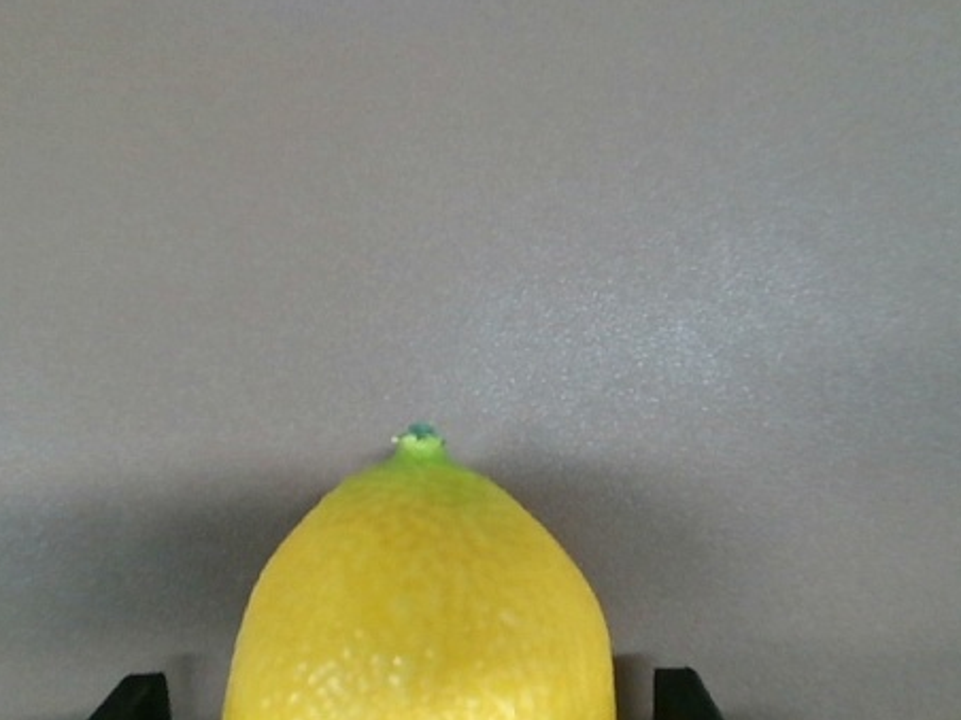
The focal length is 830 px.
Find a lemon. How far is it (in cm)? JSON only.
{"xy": [417, 712], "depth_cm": 10.3}
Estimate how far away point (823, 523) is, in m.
0.16
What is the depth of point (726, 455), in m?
0.16
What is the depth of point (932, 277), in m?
0.16
